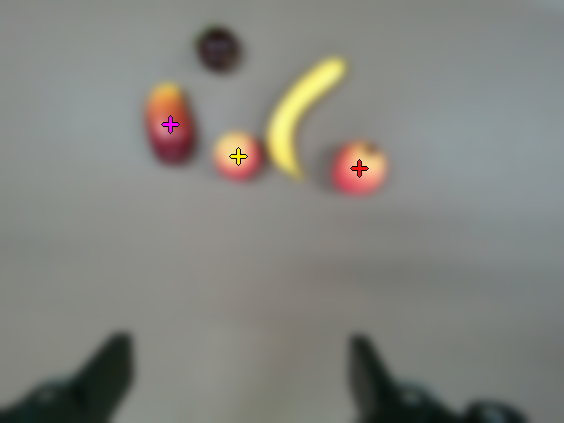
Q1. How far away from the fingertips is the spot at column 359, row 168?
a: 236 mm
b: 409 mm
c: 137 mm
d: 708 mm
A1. b

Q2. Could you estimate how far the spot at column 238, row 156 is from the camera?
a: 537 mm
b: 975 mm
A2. a

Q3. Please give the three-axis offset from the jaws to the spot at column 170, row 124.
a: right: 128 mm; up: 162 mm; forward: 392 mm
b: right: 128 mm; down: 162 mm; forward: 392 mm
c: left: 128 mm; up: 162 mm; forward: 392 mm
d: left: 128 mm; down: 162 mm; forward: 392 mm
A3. c

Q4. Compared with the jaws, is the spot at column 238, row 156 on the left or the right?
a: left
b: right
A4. a

